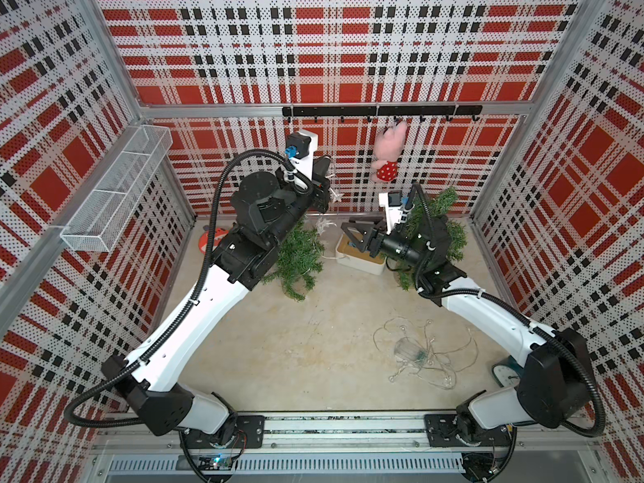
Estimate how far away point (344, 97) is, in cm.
90.7
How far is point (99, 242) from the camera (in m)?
0.63
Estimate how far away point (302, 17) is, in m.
0.75
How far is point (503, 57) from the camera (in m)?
0.82
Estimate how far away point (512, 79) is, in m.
0.87
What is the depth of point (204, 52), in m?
0.81
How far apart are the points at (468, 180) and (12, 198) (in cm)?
130.1
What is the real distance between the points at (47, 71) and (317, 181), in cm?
63.5
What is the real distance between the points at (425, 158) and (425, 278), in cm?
63.6
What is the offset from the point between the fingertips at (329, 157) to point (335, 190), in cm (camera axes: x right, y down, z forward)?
1.5, 5.2, 6.1
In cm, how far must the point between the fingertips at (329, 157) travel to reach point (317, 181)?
9.7
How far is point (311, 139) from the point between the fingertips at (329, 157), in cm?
12.0
